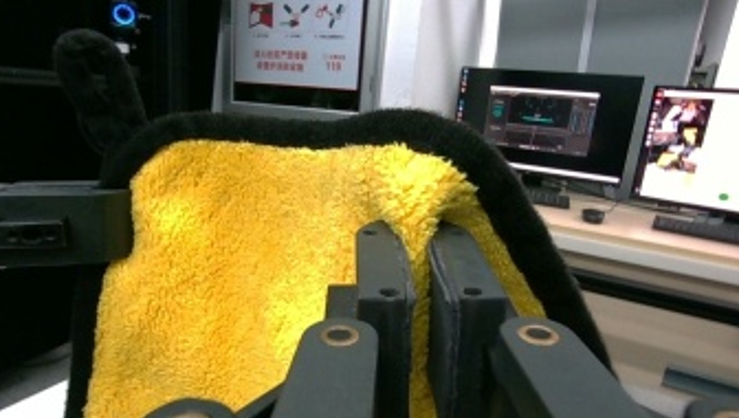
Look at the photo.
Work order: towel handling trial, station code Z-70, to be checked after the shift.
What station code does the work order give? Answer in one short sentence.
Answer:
The station code in the work order is Z-70.
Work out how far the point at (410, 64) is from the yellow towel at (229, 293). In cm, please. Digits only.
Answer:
139.3
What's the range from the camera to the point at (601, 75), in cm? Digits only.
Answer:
159.6
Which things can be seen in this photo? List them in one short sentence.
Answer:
In view are a yellow towel with a black border, dark gripper parts, two monitors, keyboards, a mouse, a desk and a lit sign or screen.
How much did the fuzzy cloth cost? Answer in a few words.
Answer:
Can't tell from the photo.
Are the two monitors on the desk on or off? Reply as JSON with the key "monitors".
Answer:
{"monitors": "on"}
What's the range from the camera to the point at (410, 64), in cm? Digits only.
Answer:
145.7
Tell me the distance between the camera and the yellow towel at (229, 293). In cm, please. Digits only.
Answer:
15.3
